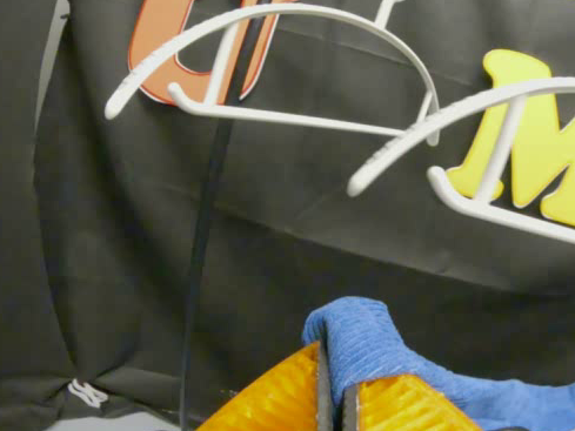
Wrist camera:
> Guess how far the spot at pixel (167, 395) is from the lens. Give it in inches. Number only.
39.7
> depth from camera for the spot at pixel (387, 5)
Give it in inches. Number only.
9.7
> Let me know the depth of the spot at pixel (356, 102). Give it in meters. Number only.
0.561
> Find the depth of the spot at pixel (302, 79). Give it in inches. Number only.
22.3
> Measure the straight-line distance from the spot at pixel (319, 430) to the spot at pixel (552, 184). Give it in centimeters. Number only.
62.3
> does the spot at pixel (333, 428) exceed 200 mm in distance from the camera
No.
